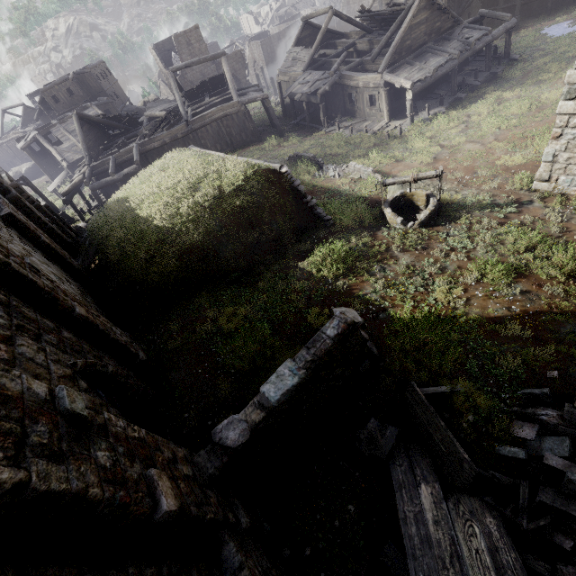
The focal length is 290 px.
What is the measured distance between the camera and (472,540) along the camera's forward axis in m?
4.05

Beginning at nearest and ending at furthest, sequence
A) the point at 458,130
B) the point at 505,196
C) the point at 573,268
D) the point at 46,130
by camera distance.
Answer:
the point at 573,268, the point at 505,196, the point at 458,130, the point at 46,130

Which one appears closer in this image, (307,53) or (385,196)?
(385,196)

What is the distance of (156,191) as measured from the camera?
11.8 metres

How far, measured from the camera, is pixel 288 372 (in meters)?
5.04

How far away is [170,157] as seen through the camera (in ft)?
48.4

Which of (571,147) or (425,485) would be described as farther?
(571,147)

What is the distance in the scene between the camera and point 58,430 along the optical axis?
8.14ft

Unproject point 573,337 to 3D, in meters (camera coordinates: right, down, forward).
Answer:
(6.41, 1.10, 6.46)

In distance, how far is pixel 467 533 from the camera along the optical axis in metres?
4.14

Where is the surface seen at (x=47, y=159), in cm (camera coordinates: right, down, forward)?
(-3148, -1677, 3766)

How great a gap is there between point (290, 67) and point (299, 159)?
15.8 meters

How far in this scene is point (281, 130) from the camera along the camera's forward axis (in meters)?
25.5

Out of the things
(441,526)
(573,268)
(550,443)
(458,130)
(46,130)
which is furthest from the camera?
(46,130)

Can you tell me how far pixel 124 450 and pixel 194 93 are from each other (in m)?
34.7

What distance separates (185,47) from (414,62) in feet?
113

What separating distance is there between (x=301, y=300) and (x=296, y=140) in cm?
1947

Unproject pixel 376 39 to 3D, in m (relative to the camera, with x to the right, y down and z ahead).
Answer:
(7.95, -22.30, 25.81)

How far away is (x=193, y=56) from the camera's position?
40344mm

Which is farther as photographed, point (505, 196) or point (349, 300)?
point (505, 196)

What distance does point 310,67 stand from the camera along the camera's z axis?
26.4m

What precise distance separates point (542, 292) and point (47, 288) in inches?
457

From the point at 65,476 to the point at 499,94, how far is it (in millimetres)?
28174
